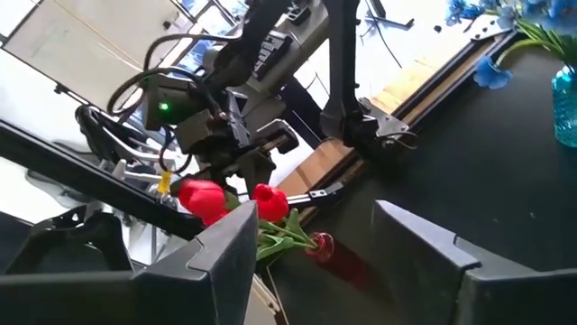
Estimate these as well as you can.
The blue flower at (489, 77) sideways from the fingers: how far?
18.6 cm to the right
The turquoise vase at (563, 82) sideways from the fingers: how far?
33.5 cm to the right
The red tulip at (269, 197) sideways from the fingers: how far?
3.6 cm to the left
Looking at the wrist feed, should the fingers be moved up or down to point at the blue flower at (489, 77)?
Up
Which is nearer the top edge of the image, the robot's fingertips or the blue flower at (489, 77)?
The blue flower at (489, 77)
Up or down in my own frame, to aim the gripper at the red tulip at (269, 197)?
Down
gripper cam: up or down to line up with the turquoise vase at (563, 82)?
Up
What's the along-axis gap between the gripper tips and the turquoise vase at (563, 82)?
29.0 cm
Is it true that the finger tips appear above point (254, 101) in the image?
No
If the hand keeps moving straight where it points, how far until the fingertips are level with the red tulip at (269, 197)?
16.2 cm
